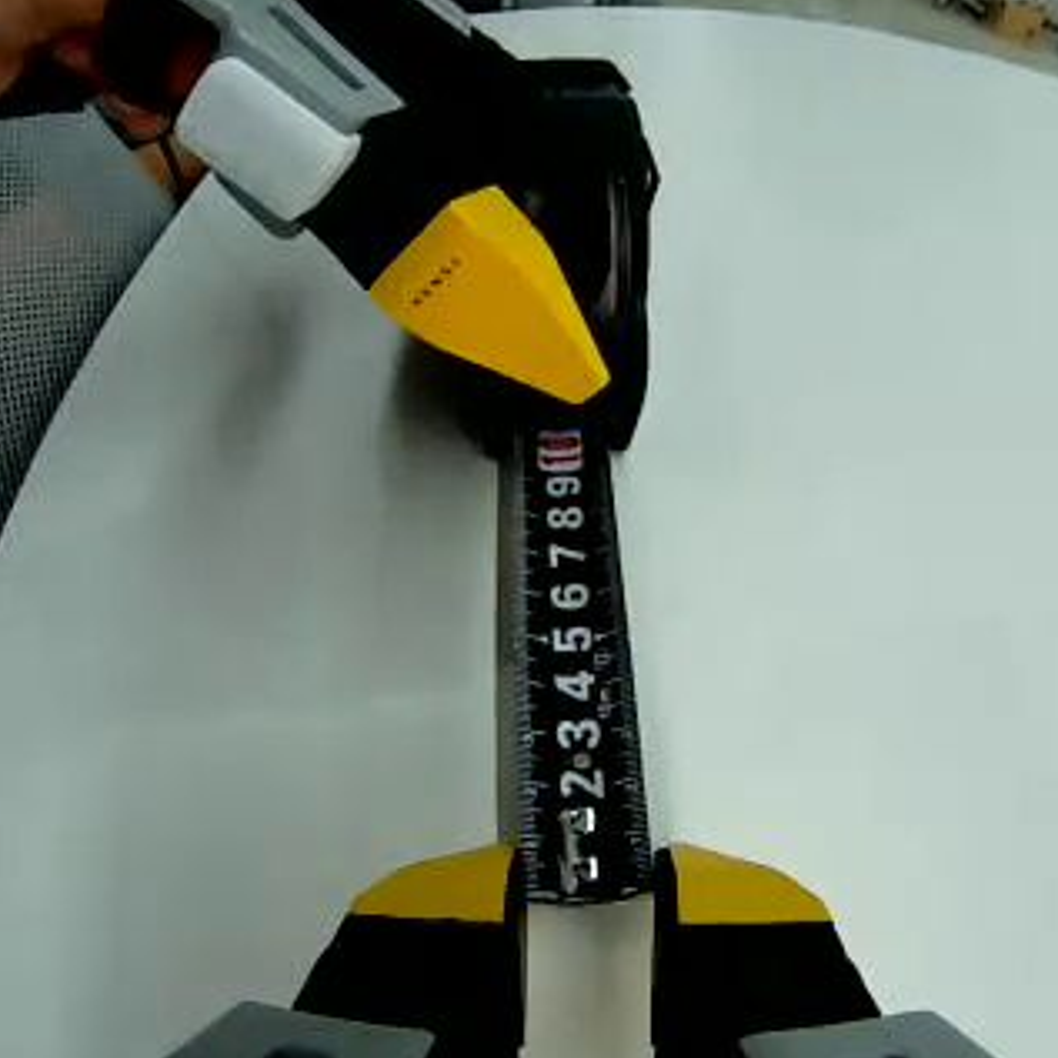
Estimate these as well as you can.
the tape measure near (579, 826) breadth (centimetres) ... 2.2
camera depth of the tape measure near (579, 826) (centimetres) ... 10.9
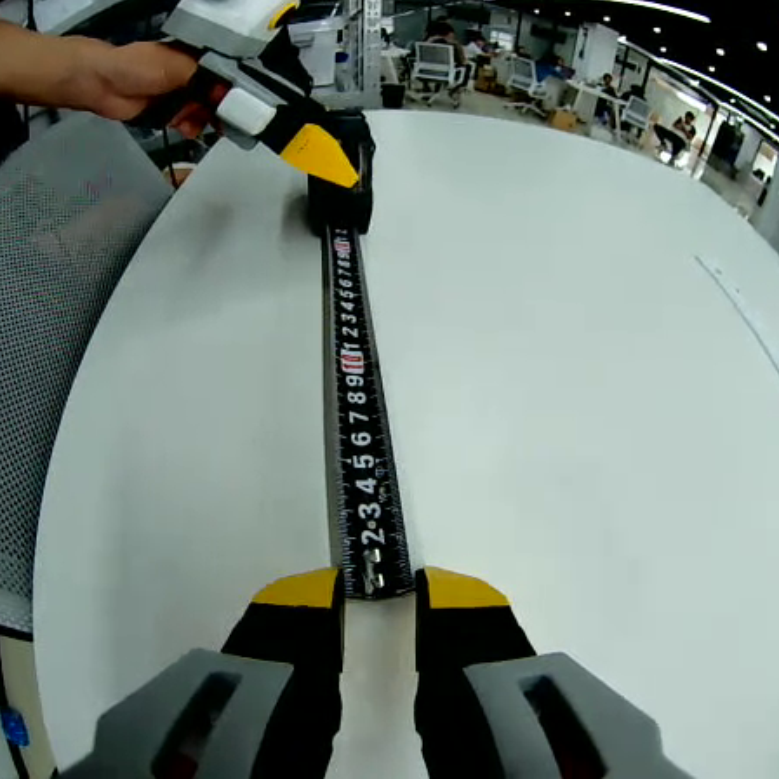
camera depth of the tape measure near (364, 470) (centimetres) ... 13.6
